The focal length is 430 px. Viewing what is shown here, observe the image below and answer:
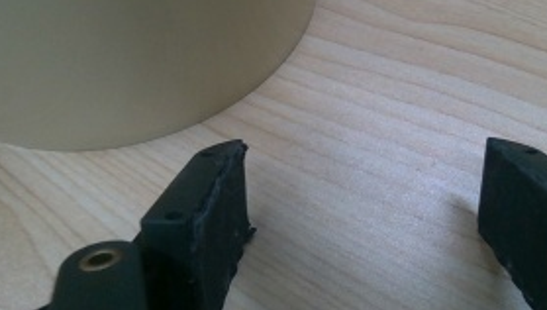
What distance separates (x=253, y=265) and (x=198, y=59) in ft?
0.17

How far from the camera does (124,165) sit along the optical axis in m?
0.12

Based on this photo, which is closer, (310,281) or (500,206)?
(500,206)

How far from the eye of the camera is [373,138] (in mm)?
119

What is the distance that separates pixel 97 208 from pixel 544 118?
127mm

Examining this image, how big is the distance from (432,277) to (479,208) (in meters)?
0.02

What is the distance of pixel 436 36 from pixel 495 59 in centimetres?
2.0

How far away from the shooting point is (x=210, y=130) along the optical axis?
127 millimetres

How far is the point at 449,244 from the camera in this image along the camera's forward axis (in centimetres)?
10.2

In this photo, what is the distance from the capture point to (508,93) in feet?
0.40

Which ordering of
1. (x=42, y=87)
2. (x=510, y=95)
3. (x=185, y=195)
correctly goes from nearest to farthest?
(x=185, y=195) → (x=42, y=87) → (x=510, y=95)

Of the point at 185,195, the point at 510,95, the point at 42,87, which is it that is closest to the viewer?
the point at 185,195

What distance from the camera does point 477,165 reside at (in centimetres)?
11.1

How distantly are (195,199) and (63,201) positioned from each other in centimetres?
6.6

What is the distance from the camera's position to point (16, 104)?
0.349 ft

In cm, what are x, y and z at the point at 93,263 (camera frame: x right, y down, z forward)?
(-2.6, 1.6, 6.6)

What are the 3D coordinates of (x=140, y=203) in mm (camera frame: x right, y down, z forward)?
(-34, 12, 118)

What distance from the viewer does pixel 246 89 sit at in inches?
5.04

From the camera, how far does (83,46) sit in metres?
0.09

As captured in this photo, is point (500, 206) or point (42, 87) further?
point (42, 87)

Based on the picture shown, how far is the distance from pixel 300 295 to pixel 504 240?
0.05 m

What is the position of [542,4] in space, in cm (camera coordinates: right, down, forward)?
(9.5, -5.3, 13.7)
